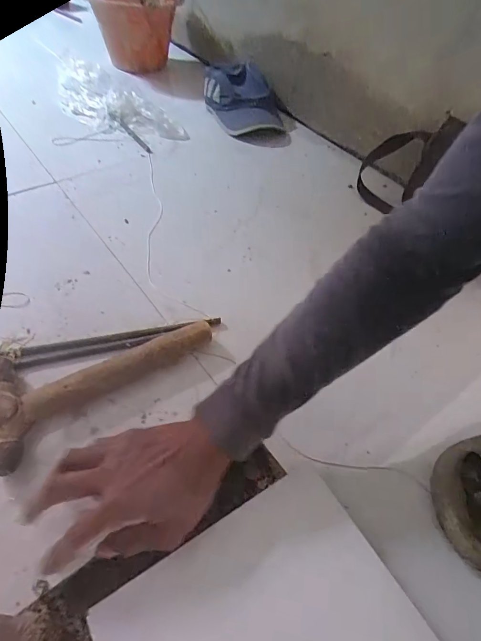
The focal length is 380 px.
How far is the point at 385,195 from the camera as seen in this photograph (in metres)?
0.820

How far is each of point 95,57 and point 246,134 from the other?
23.79 inches

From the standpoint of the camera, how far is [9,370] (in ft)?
1.424

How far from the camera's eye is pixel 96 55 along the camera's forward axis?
3.610ft

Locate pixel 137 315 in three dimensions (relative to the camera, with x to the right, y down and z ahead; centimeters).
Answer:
(-14.5, -0.6, 53.4)

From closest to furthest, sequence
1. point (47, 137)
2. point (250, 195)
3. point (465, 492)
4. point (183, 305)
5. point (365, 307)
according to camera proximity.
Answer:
1. point (365, 307)
2. point (465, 492)
3. point (183, 305)
4. point (250, 195)
5. point (47, 137)

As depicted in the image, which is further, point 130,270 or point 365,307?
point 130,270

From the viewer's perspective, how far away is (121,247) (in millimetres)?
622

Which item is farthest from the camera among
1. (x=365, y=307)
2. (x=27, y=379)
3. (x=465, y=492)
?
(x=27, y=379)

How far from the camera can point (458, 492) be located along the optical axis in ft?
1.269

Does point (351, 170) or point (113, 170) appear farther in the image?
point (351, 170)

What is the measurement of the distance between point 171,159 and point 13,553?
2.359 feet

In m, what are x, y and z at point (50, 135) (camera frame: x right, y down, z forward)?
(-0.415, -0.406, 0.831)

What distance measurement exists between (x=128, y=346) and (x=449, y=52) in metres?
0.695

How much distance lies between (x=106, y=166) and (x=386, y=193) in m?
0.588

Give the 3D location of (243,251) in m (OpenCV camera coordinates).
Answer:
(0.004, -0.115, 0.628)

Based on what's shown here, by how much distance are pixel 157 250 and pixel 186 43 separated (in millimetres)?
934

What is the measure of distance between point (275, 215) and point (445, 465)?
1.615 feet

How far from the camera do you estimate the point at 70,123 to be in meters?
0.876

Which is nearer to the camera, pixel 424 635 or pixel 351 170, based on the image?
pixel 424 635

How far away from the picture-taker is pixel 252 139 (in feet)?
2.833

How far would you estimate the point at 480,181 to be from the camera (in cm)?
24.3

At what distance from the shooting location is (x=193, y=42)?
3.786ft
